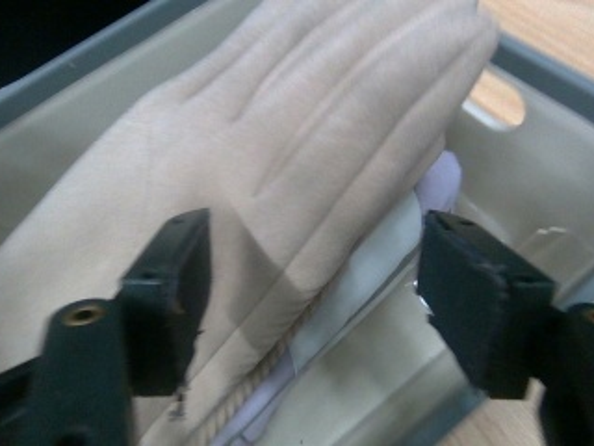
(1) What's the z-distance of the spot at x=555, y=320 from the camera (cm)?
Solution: Around 6.9 cm.
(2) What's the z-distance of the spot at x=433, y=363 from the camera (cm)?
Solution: Around 17.9 cm.
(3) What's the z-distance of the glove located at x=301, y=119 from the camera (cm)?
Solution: Around 12.5 cm.
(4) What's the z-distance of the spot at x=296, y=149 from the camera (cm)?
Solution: Around 12.3 cm.
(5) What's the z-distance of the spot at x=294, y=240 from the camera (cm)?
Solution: Around 11.7 cm.
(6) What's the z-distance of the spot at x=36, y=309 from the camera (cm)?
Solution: Around 10.3 cm.
